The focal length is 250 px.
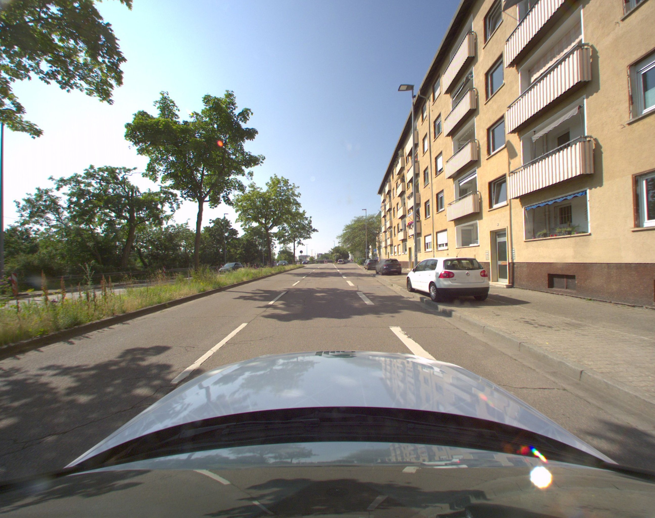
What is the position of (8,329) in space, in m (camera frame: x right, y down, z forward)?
(-5.60, 1.23, 4.24)

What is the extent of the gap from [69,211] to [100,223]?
3.60m

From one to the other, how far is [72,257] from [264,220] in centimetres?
1697

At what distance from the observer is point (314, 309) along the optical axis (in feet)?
24.2

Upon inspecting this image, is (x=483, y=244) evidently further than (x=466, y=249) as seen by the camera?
No

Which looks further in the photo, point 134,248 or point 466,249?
point 134,248

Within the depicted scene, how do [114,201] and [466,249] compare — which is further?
[114,201]

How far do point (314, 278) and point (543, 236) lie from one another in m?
14.1

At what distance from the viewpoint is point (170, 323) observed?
19.2ft

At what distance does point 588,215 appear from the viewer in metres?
7.44

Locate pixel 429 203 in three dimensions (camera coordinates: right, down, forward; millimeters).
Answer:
(8226, -4517, 20674)

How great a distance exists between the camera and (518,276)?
412 inches

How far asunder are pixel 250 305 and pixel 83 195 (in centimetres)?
2276

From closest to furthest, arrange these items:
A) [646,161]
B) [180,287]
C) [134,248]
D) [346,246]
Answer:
[646,161], [180,287], [134,248], [346,246]

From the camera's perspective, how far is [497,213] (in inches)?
460

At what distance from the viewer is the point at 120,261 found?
24297mm

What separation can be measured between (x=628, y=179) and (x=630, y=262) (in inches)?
83.9

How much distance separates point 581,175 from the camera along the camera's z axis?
753 cm

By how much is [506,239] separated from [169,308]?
44.3 feet

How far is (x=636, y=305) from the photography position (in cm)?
631

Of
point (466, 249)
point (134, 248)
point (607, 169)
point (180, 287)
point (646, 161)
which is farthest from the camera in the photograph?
point (134, 248)

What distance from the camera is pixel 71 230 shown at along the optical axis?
65.9 ft

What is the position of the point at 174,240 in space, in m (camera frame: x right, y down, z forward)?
(-20.96, -2.20, 32.56)
